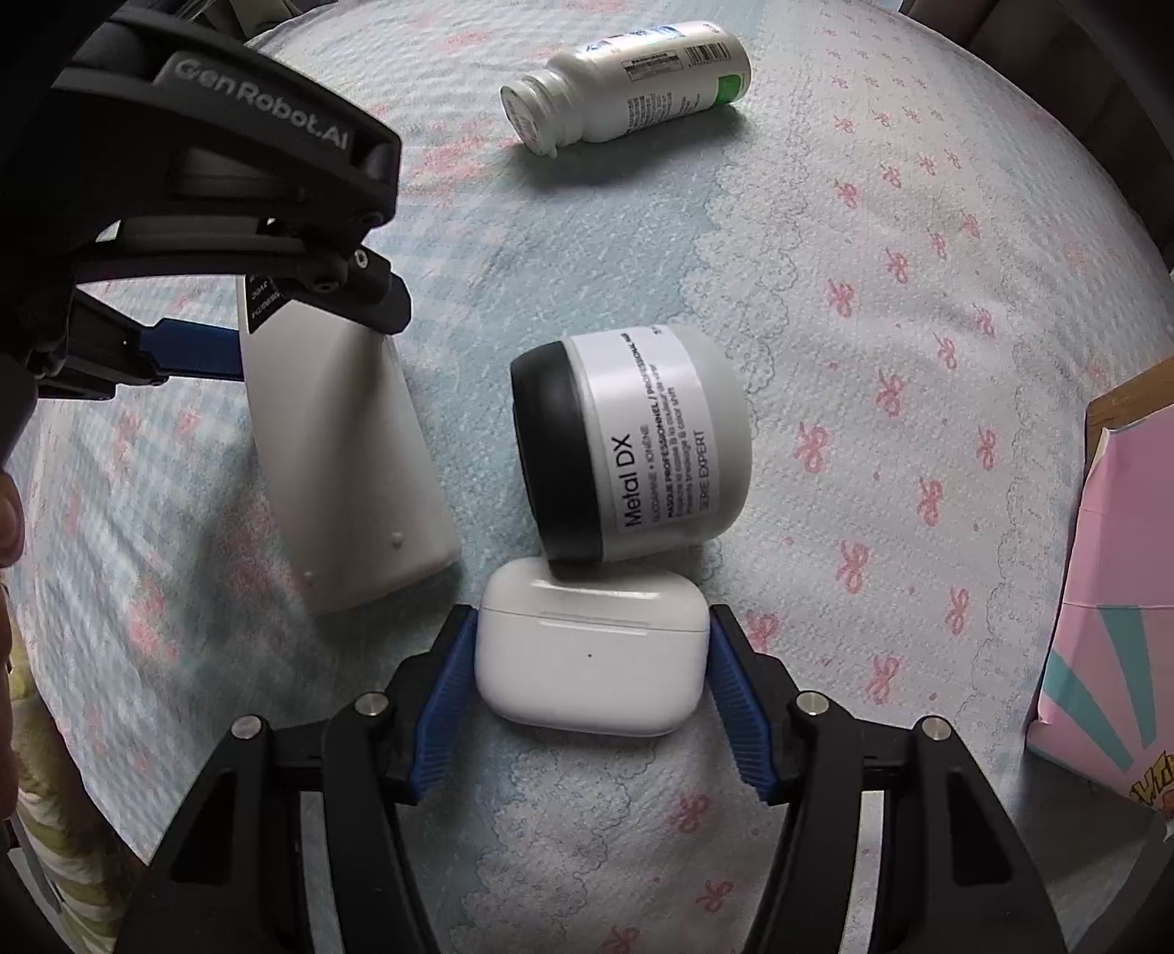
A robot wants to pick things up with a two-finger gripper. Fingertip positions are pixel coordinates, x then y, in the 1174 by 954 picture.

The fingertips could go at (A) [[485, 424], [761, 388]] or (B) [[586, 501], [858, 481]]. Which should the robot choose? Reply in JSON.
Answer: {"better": "A", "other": "finger_hits_object"}

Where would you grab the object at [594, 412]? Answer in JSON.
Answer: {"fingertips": [[498, 481], [765, 434]]}

